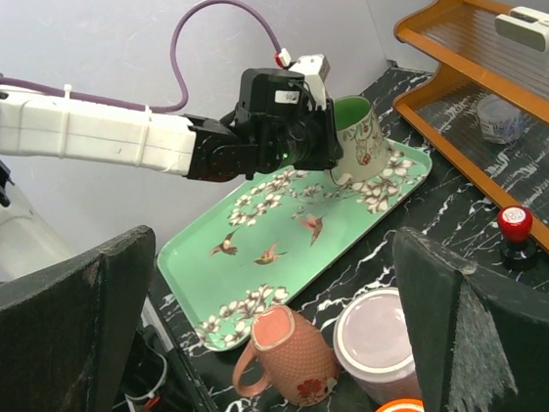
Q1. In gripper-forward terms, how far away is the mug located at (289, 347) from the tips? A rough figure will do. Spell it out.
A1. Seven centimetres

